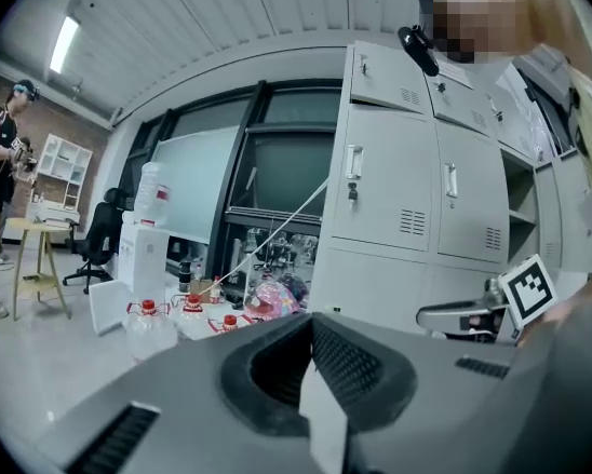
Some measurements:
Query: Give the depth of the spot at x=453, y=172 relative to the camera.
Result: Roughly 0.333 m from the viewpoint.
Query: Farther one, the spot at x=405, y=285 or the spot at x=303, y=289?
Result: That's the spot at x=303, y=289.
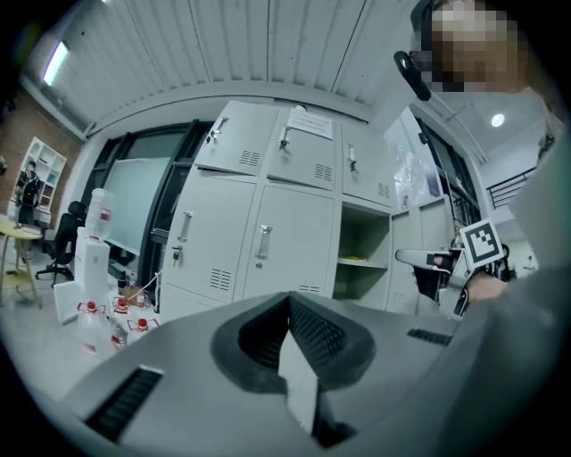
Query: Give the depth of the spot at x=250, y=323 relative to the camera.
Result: Roughly 0.064 m from the viewpoint.
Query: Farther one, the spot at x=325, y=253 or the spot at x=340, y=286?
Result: That's the spot at x=340, y=286.
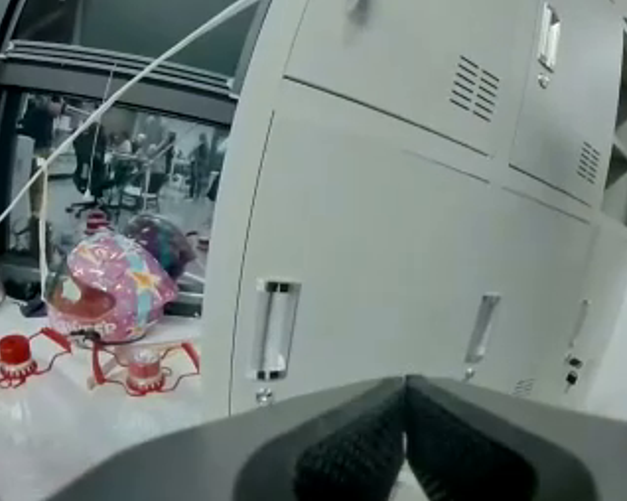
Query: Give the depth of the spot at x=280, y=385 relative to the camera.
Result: Roughly 0.310 m from the viewpoint.
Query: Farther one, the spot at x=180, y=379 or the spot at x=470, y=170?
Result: That's the spot at x=180, y=379.
